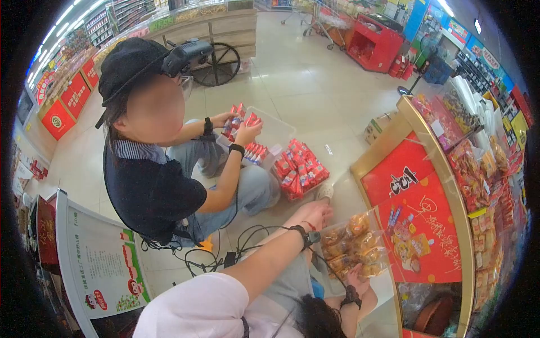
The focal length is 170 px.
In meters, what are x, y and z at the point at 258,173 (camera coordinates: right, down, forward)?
(-0.058, 0.017, 0.623)

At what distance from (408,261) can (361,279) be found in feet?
1.790

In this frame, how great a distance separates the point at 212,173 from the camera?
1105 millimetres

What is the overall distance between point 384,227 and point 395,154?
0.510 metres

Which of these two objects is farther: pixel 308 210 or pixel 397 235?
pixel 397 235

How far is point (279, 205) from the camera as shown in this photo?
3.409ft

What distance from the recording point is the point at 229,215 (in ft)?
1.980

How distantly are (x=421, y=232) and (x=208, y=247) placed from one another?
1199 mm

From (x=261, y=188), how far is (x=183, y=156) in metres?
0.368

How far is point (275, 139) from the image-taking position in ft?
3.198

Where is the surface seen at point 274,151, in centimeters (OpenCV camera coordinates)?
(0.0, -10.0, 97.5)

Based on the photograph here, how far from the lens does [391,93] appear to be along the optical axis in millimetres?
2058

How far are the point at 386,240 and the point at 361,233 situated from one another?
1.783 ft

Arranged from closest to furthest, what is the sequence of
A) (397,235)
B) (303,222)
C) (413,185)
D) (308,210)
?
(303,222), (308,210), (413,185), (397,235)

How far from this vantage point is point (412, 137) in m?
0.619

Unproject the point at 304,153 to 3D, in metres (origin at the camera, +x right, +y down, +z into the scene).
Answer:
(0.189, -0.097, 1.078)

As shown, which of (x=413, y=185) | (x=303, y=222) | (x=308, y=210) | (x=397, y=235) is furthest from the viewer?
(x=397, y=235)

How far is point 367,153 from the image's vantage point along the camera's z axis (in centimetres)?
114.0

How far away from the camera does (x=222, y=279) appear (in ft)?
0.603

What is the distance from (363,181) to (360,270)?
740 millimetres

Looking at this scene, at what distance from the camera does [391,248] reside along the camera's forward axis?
898mm

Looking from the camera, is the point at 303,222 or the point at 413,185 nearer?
the point at 303,222
